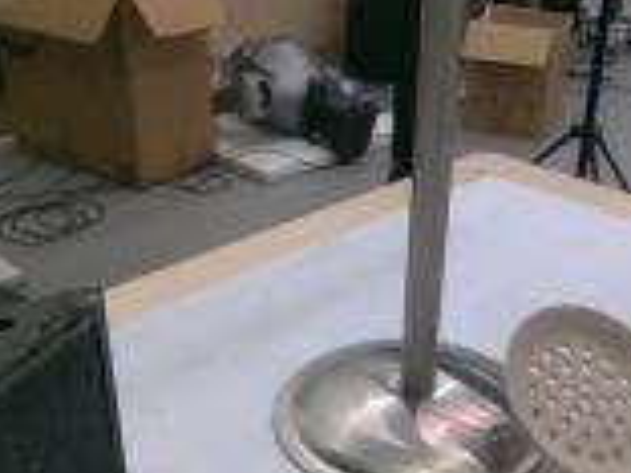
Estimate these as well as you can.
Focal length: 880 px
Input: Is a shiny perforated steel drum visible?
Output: Nope
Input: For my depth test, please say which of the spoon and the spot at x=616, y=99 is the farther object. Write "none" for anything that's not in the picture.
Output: The spot at x=616, y=99
